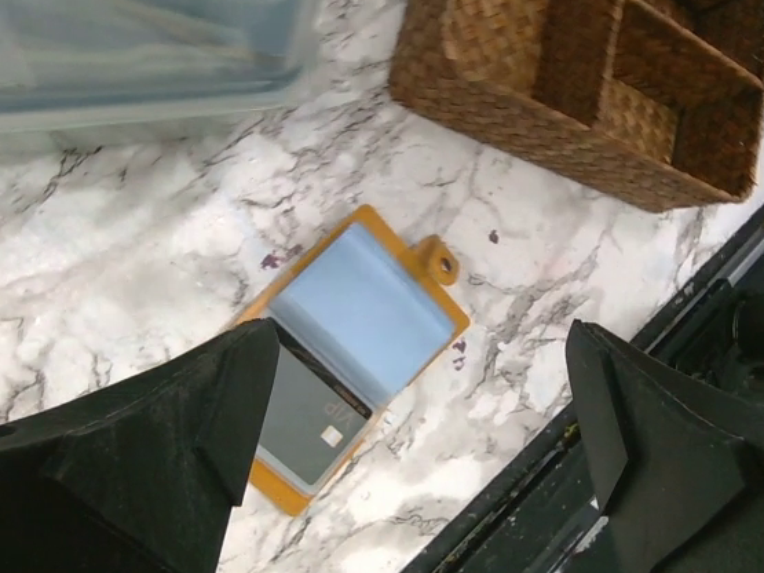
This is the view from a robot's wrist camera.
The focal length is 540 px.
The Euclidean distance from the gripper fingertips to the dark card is 19 centimetres.
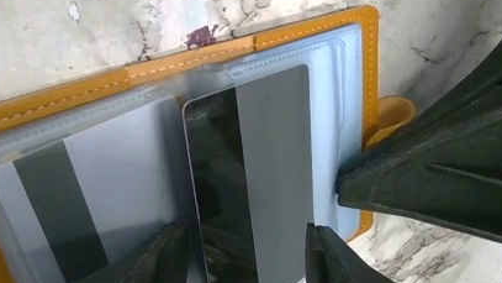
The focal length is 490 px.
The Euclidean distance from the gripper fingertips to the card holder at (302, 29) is 8 centimetres.
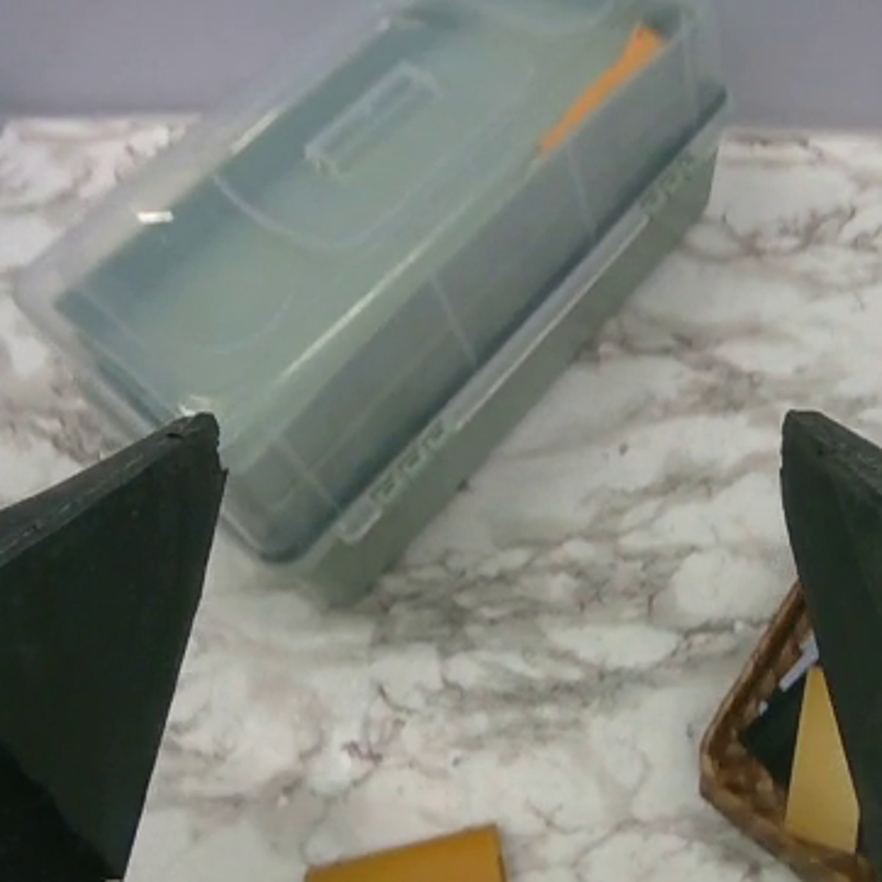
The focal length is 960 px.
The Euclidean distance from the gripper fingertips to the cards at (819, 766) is 44 centimetres.
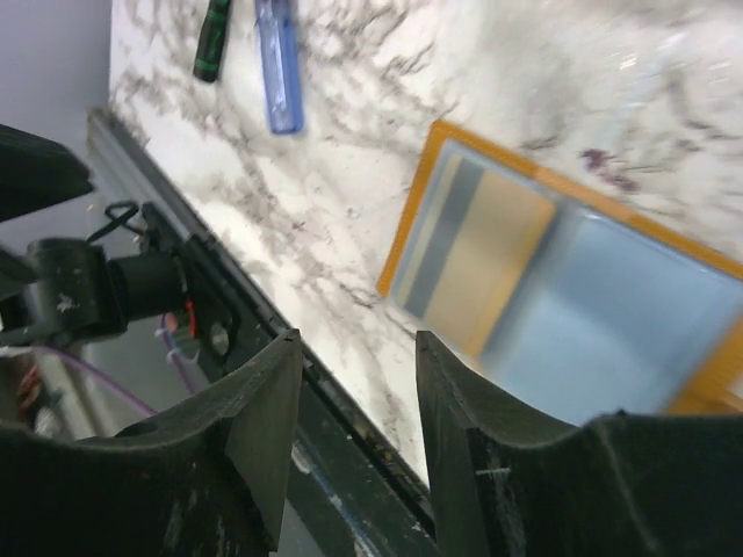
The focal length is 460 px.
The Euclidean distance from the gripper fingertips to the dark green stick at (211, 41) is 29 centimetres.
